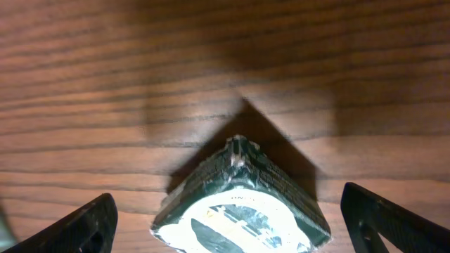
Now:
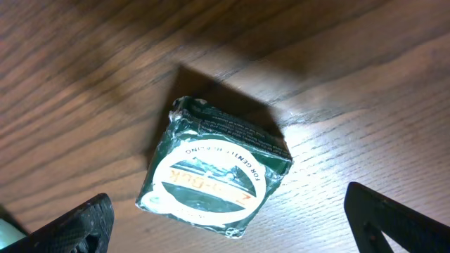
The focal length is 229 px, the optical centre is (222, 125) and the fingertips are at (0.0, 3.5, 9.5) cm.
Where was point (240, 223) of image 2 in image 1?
out of view
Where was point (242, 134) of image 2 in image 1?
[292, 196]
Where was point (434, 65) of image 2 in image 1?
out of view
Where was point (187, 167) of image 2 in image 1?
[224, 212]
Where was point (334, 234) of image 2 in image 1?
out of view
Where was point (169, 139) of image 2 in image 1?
[222, 181]
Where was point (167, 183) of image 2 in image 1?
[196, 221]
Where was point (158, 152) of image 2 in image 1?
[203, 189]
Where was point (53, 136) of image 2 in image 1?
[87, 126]
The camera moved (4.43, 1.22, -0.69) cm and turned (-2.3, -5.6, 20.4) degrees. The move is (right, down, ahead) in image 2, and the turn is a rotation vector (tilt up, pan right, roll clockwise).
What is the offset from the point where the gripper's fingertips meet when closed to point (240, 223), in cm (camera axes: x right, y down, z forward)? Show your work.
In image 1: out of view, so can't triangulate
Depth ≈ 12.1 cm
Right of the camera = (x − centre x) × depth ÷ focal length = (240 − 222) × 12.1 ÷ 229 = 1.0 cm
Down from the camera = (y − centre y) × depth ÷ focal length = (223 − 125) × 12.1 ÷ 229 = 5.2 cm
Offset = (right, down, depth) − fingertips = (1.0, 5.2, 12.1) − (0.0, 3.5, 9.5) = (1.0, 1.7, 2.6) cm
If I closed now, would that point be between the fingertips? no
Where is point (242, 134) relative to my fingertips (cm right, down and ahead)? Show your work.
In image 1: (292, 196)
Lens distortion: small
With the camera's turn undone = (292, 196) rotated by (2.3, 5.6, -20.4) degrees = (336, 155)
Shift in x = 336 − 242 = 94 px
Pixels from centre = 336 − 222 = 114 px
Depth = (focal length × move right − pixels from centre × move ahead) ÷ shift = (229 × 4.43 − 114 × (-0.69)) ÷ 94 = (1014.47 − (-78.66)) ÷ 94 = 1093.13 ÷ 94 = 11.6 cm
Right of the camera = (x − centre x) × depth ÷ focal length = (242 − 222) × 11.6 ÷ 229 = 1.0 cm
Down from the camera = (y − centre y) × depth ÷ focal length = (134 − 125) × 11.6 ÷ 229 = 0.5 cm
Offset = (right, down, depth) − fingertips = (1.0, 0.5, 11.6) − (0.0, 3.5, 9.5) = (1.0, -3.0, 2.1) cm
If I closed now, would that point be between the fingertips? no
